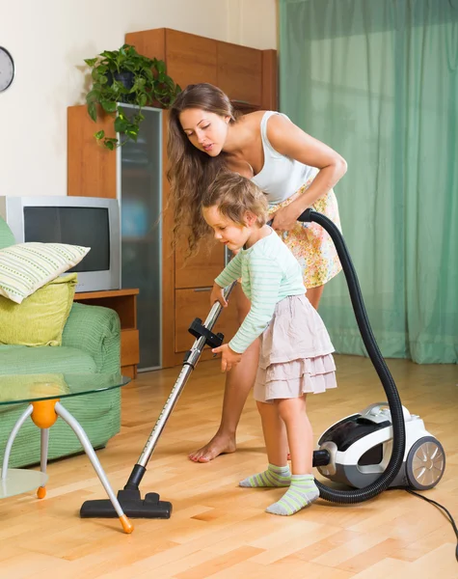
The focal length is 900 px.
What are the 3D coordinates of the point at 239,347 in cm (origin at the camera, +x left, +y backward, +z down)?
(-3, -233, 15)

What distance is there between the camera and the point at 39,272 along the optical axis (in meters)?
3.05

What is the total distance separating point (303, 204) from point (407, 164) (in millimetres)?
2919

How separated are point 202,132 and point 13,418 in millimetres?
1024

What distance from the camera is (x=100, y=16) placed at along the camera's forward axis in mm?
5059

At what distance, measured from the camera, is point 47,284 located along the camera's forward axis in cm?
307

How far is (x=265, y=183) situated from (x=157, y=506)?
1008 mm

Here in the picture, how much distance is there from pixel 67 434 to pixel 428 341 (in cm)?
293

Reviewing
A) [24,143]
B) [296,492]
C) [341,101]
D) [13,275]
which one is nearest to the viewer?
[296,492]

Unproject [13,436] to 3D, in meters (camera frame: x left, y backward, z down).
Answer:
(0.58, -2.43, 0.40)

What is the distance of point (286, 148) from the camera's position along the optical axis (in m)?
2.64

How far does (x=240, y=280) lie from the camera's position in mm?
2604

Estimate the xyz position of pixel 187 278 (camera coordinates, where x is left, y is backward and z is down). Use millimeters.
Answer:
(236, -5137, -63)

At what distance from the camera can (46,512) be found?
2.38 m

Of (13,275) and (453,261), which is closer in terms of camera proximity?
(13,275)

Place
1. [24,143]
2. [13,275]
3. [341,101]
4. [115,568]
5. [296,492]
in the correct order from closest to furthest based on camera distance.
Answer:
[115,568]
[296,492]
[13,275]
[24,143]
[341,101]

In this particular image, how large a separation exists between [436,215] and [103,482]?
357 centimetres

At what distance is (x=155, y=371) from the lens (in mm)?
4953

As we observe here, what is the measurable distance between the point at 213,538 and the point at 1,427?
0.85m

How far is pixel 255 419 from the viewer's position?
360cm

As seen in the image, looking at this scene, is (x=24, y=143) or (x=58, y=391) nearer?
(x=58, y=391)

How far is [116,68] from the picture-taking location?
477cm

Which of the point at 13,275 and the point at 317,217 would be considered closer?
the point at 317,217
